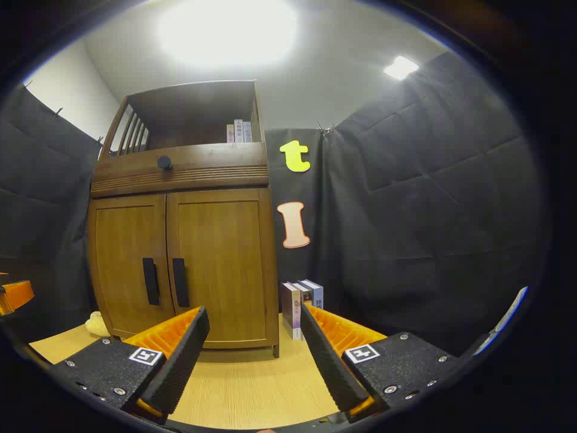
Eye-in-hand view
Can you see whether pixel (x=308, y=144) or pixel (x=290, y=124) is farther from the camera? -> pixel (x=290, y=124)
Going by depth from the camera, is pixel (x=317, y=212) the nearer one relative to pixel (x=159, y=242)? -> no
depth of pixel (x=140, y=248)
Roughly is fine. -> 401 millimeters
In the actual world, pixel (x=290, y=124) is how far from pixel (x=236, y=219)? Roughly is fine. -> 1448 millimeters
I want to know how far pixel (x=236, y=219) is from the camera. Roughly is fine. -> 468 millimeters
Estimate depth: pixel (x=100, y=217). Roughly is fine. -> 362 millimeters
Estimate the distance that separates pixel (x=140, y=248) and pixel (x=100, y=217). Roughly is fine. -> 182 millimeters
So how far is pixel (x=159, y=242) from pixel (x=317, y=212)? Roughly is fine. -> 1032 millimeters
